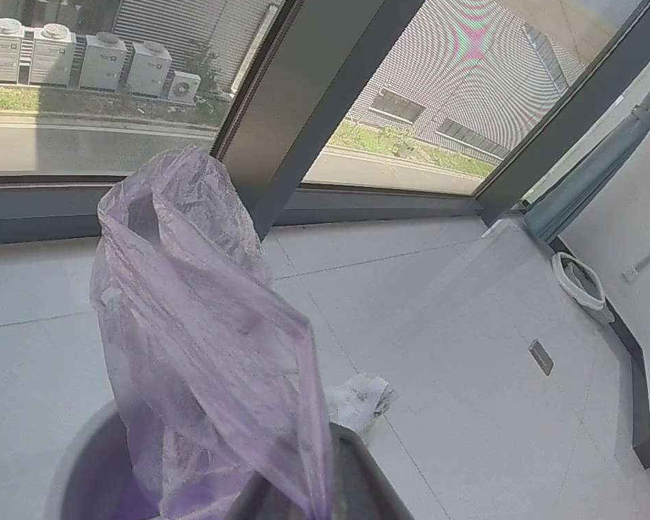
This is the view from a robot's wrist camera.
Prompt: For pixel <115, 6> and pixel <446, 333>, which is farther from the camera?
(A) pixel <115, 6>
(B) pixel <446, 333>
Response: B

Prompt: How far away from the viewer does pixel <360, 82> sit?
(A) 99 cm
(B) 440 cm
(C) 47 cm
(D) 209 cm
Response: C

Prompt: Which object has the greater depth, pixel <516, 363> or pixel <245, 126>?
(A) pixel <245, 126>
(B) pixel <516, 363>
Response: B

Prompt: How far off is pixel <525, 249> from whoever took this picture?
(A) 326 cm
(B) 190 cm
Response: B

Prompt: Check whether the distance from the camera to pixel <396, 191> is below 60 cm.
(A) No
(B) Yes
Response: A

